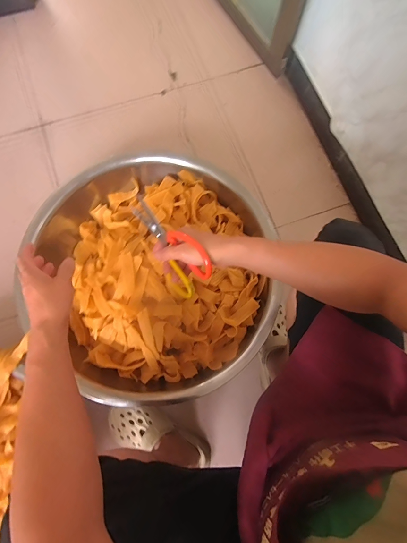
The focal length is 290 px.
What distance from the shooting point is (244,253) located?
43.3cm

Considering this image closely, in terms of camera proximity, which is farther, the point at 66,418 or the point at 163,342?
the point at 163,342

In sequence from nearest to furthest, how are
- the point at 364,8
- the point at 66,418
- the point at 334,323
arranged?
the point at 66,418
the point at 334,323
the point at 364,8

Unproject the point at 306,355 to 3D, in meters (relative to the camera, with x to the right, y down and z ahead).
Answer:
(0.179, 0.147, 0.508)

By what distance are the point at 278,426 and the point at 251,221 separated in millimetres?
470

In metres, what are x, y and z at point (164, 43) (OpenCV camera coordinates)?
(-0.144, -0.832, 1.064)

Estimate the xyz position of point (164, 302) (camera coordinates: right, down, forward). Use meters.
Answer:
(-0.088, 0.069, 0.651)

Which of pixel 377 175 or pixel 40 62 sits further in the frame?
pixel 40 62

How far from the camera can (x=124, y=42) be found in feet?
3.54

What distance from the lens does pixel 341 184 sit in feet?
3.02

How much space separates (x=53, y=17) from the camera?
111.8 cm

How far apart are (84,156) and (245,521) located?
1.00 metres

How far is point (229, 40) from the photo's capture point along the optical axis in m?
1.06

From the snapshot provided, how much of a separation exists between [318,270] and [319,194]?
24.06 inches

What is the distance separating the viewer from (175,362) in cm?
65.9

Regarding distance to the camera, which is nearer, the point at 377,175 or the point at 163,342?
the point at 163,342

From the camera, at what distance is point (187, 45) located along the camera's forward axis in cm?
106.9

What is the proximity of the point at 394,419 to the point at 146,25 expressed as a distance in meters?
1.40

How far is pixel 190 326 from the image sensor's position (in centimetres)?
66.7

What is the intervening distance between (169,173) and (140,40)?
0.65 metres

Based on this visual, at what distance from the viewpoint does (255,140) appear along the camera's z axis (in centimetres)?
97.0

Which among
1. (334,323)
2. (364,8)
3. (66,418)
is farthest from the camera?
(364,8)

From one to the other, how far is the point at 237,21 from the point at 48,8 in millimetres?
735
